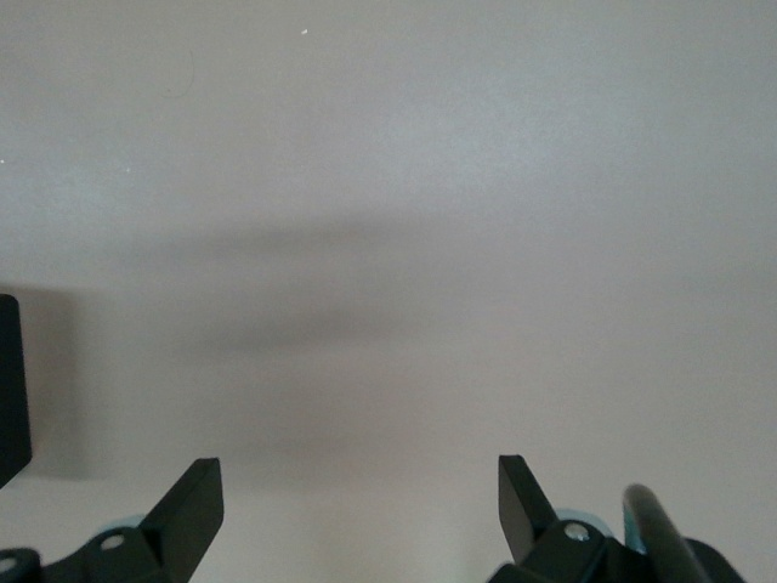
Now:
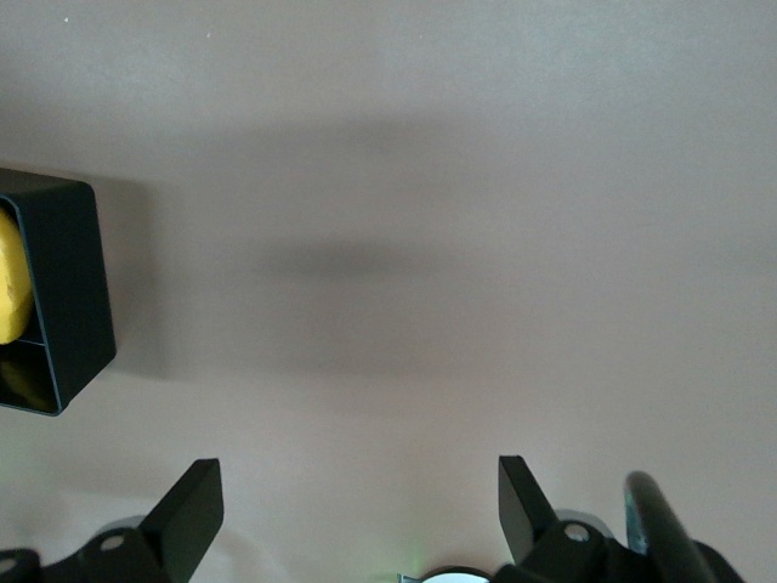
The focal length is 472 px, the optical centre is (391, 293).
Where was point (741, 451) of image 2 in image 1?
[614, 488]
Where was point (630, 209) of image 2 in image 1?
[483, 288]
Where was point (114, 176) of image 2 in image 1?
[39, 288]
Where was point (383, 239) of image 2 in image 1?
[285, 328]
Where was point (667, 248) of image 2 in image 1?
[518, 317]
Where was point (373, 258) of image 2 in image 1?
[278, 344]
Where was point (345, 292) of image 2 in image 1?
[255, 377]
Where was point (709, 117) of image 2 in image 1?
[527, 215]
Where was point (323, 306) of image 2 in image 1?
[236, 392]
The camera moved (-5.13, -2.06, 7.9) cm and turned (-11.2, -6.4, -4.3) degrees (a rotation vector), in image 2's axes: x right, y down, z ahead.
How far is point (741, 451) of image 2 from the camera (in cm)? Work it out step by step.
Same point in image 1: (614, 488)
Lens distortion: small
Without the rotation = (614, 488) rotated by (11.2, 6.4, 4.3) degrees = (653, 412)
Parallax in x = 653 - 741 = -88 px
Pixels from centre = 653 - 391 = 262 px
Depth = (focal length * move right - pixels from centre * move ahead) / parallax = (472 * (-5.13) - 262 * 7.9) / (-88) = (-2421.36 - 2069.8) / (-88) = -4491.16 / (-88) = 51.0 cm
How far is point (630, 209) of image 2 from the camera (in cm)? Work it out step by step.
Same point in image 1: (483, 288)
Lens distortion: small
Without the rotation = (483, 288) rotated by (11.2, 6.4, 4.3) degrees = (545, 202)
Parallax in x = 545 - 630 = -85 px
Pixels from centre = 545 - 391 = 154 px
Depth = (focal length * move right - pixels from centre * move ahead) / parallax = (472 * (-5.13) - 154 * 7.9) / (-85) = (-2421.36 - 1216.6) / (-85) = -3637.96 / (-85) = 42.8 cm
